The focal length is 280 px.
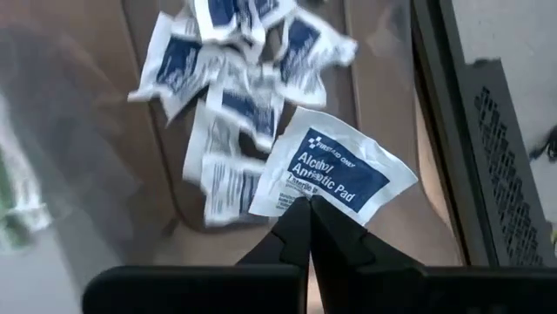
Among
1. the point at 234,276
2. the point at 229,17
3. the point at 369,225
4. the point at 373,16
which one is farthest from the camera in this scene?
the point at 369,225

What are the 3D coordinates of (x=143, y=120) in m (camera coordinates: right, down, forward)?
(-0.081, -0.022, 0.165)

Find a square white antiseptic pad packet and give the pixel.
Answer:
(335, 174)

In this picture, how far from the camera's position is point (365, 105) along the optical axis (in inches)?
6.64

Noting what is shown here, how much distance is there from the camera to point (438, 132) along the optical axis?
0.565 ft

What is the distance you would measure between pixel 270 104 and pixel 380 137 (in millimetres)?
71

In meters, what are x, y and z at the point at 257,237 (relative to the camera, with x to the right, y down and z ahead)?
(-0.015, 0.052, 0.184)

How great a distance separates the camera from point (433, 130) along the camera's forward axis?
0.173 m

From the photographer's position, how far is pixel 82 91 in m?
0.160

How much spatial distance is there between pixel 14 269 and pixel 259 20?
216mm

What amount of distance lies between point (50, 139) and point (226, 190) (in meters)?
0.107

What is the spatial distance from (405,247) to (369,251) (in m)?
0.152

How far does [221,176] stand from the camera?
0.163 m

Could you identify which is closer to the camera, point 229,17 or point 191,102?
point 229,17

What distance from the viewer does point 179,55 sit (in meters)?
0.148

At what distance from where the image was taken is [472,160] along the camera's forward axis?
168 mm

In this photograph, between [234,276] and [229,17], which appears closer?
[234,276]

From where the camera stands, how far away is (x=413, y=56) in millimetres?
163
